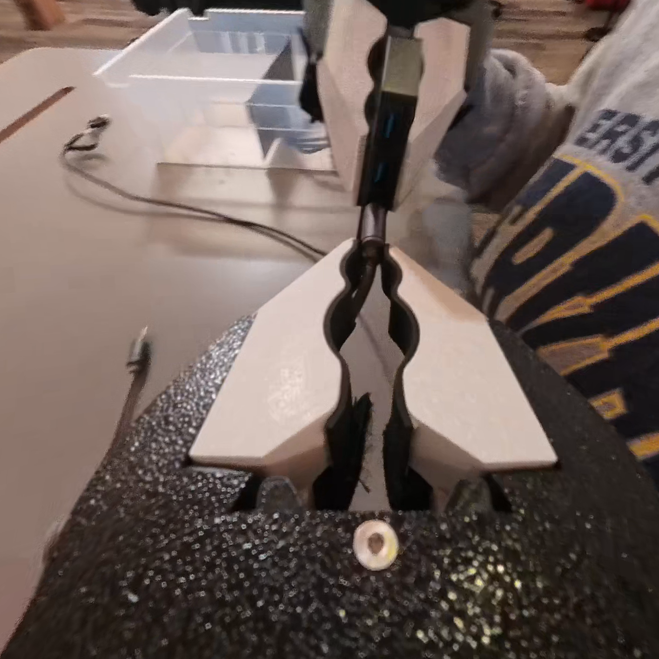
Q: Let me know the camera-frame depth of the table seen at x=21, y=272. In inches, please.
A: 14.3 in
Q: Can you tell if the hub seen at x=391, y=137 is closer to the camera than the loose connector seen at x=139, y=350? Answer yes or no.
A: yes
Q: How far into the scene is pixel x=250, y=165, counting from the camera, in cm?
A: 42.7 cm
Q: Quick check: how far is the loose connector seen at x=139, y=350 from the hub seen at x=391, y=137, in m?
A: 0.257 m
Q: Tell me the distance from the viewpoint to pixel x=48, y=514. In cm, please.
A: 25.2 cm
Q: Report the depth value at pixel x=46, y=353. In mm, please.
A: 313 mm
